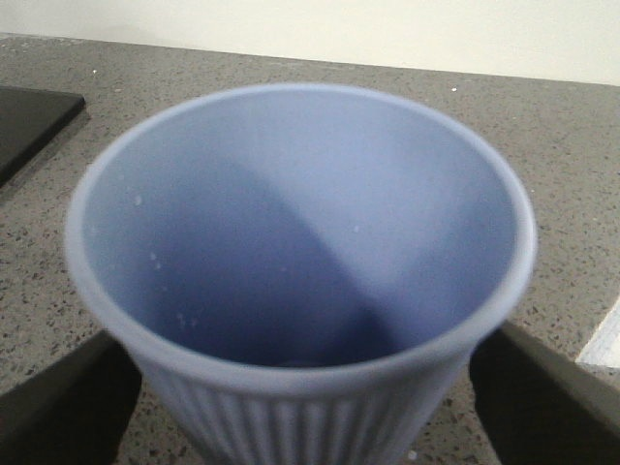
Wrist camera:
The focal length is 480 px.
- How far off is the spot at pixel column 59, row 98 from whoever took this picture?
- 0.316 m
- How far off is the light blue ribbed cup seen at column 301, row 252 from whoever took this picture?
- 0.131 m
- How far off is the spot at pixel column 230, row 336 from whoever took this picture?
- 0.141 m
